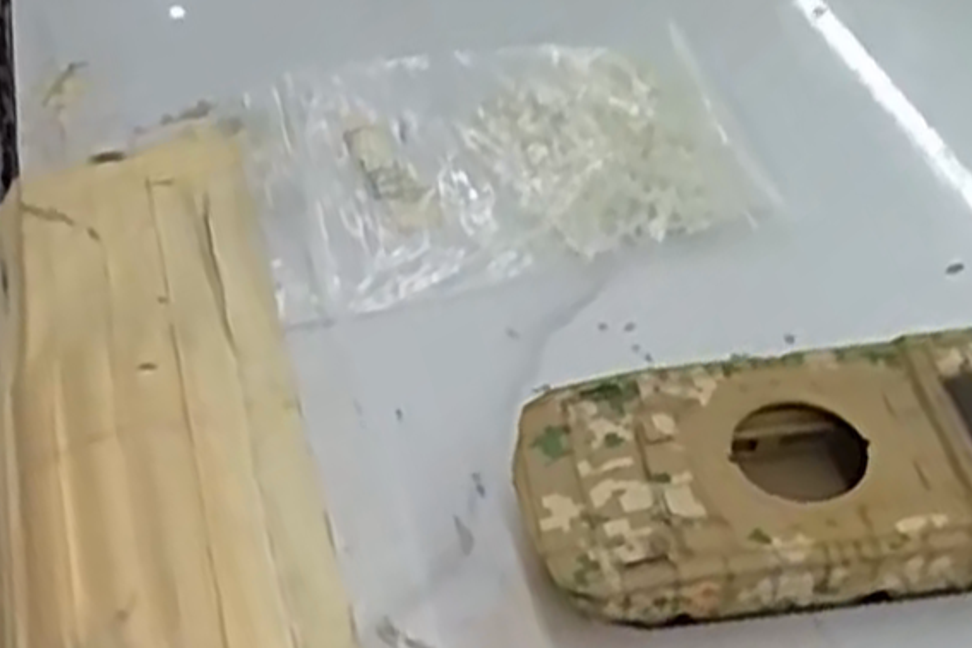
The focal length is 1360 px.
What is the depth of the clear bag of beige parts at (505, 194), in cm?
34.7
